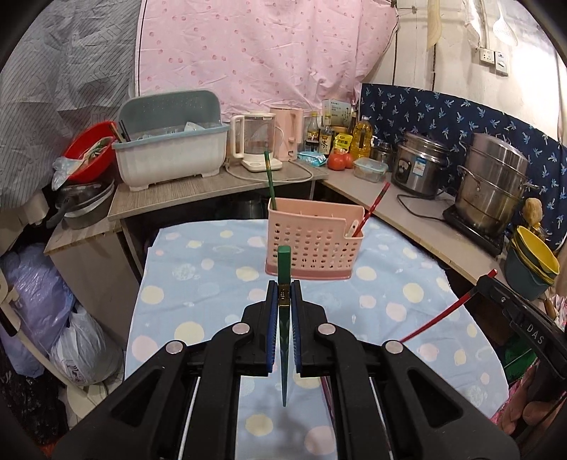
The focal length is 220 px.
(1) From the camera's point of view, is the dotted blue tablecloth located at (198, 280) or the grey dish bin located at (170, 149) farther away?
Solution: the grey dish bin
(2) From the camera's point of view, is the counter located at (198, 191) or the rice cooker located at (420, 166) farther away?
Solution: the rice cooker
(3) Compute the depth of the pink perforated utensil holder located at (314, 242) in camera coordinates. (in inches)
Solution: approx. 15.8 in
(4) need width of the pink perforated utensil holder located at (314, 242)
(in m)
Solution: approx. 0.183 m
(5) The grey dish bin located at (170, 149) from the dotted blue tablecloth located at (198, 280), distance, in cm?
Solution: approx. 43.7 cm
